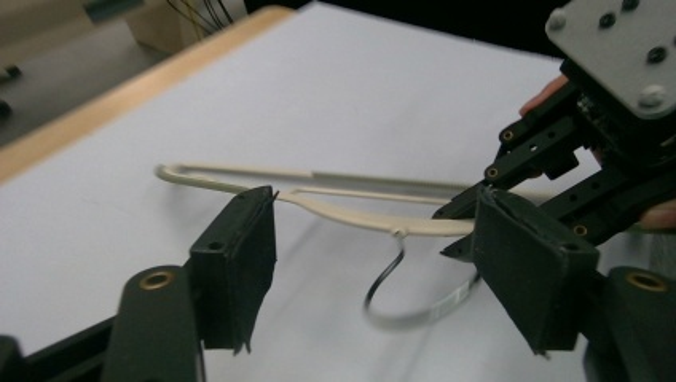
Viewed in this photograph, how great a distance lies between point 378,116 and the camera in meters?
0.366

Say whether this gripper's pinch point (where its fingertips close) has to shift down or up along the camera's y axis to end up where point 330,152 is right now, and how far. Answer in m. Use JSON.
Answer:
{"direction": "up", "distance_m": 0.045}

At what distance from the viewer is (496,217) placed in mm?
87

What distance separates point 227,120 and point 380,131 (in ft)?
0.540

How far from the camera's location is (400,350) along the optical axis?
8.43 inches

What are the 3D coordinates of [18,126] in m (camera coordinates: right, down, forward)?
(-1.277, -0.258, 1.370)

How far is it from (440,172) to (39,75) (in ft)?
6.809

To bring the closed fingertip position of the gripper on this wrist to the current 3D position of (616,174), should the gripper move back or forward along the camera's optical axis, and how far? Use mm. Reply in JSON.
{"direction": "forward", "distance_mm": 41}

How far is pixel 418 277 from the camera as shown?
245mm

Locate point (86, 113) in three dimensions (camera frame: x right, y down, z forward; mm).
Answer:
(-312, -96, 426)

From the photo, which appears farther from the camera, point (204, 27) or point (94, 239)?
point (204, 27)

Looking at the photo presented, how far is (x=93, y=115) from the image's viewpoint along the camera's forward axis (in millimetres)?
423

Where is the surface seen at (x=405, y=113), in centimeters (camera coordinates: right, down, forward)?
(7.1, -8.2, 36.7)

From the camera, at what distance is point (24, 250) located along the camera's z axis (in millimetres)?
275

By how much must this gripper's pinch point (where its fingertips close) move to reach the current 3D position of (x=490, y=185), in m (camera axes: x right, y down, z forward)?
(0.077, -0.011, 0.082)

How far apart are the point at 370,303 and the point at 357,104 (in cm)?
22.6

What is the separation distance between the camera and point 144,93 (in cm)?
45.0

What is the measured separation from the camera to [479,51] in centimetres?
44.4

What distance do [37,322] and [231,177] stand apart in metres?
0.171

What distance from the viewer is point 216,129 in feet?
1.192

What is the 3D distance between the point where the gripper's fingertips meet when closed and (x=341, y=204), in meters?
0.178

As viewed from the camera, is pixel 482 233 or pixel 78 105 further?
pixel 78 105

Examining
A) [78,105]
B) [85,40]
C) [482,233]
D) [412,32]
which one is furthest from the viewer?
[85,40]

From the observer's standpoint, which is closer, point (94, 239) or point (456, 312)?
point (456, 312)

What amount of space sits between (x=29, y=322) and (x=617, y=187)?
14.12 inches

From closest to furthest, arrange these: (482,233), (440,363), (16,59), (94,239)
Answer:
(482,233) → (440,363) → (94,239) → (16,59)

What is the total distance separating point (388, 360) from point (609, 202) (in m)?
0.146
